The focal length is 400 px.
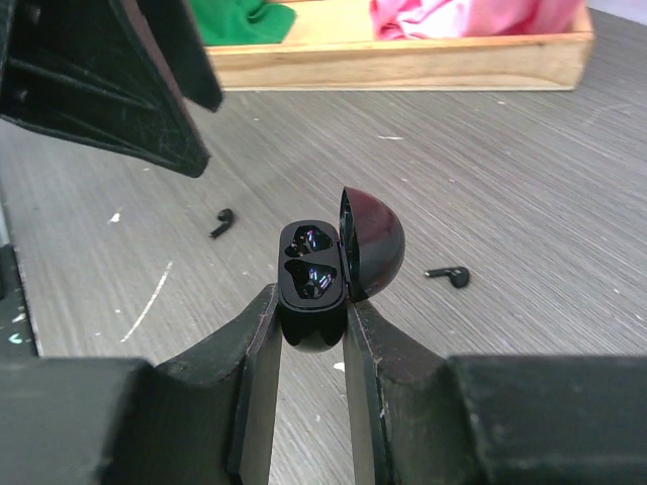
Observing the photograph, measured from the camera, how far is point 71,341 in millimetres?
324

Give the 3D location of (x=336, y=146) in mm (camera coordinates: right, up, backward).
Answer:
(19, 104, -410)

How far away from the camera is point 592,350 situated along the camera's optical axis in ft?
0.844

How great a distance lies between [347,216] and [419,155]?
11.29 inches

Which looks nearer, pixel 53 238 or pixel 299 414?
pixel 299 414

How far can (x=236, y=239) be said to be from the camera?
35.8 cm

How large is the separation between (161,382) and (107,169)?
0.476 meters

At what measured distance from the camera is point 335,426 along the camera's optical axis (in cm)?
25.5

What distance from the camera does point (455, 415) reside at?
34 millimetres

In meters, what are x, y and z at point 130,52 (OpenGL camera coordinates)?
(-0.069, 0.072, -0.145)

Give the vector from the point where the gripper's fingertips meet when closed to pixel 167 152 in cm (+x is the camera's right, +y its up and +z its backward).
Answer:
(-6.5, 6.0, -2.6)

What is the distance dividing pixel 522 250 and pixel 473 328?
0.080m

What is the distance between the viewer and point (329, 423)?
257 mm

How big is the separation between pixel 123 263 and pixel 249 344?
318mm

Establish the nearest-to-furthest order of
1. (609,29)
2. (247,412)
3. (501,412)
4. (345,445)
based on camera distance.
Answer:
(501,412) < (247,412) < (345,445) < (609,29)

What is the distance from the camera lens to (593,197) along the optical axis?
0.325 meters

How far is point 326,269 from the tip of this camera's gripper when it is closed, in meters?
0.029

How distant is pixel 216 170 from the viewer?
0.417 m

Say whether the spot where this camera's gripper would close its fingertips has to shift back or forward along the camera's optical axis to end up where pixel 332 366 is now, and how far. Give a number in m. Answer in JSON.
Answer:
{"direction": "forward", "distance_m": 0.129}

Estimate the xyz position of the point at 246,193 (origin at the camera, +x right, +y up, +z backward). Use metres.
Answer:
(-0.071, 0.053, -0.391)

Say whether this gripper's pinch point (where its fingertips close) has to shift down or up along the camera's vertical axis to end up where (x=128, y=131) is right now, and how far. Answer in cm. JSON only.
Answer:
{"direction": "up", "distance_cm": 6.6}

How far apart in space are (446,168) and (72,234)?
37.3 cm

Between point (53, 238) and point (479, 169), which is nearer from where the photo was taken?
point (479, 169)

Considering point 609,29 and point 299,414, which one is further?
point 609,29

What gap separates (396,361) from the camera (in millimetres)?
78

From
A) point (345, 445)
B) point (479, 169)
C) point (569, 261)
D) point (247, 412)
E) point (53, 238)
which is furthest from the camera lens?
point (53, 238)

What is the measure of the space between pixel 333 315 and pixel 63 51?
135 mm
